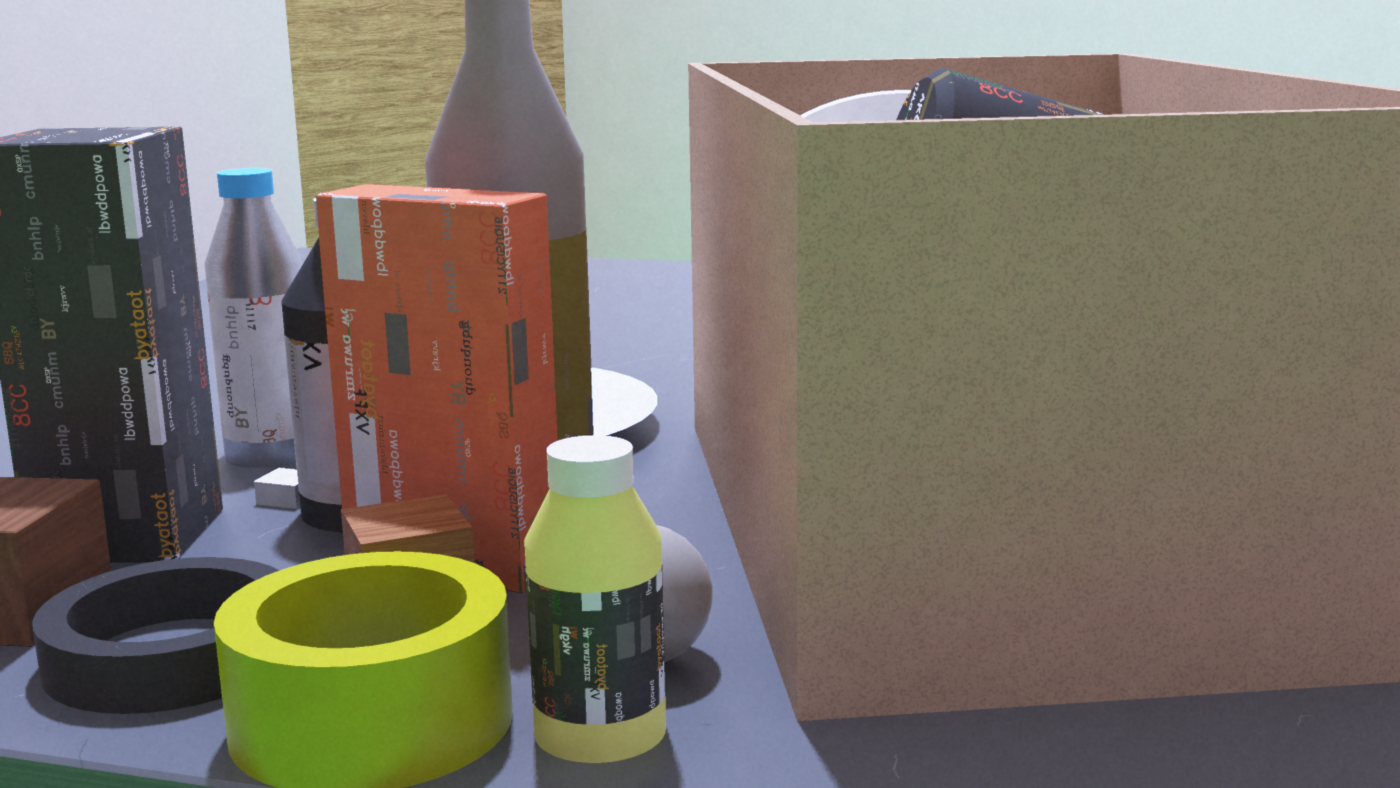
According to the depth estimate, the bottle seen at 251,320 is 33.3 inches from the camera.
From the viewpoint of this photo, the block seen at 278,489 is 31.5 inches away.
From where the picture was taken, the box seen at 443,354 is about 26.3 inches away.
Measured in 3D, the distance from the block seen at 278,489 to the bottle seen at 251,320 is 4.2 inches.
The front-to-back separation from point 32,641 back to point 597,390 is 13.4 inches.
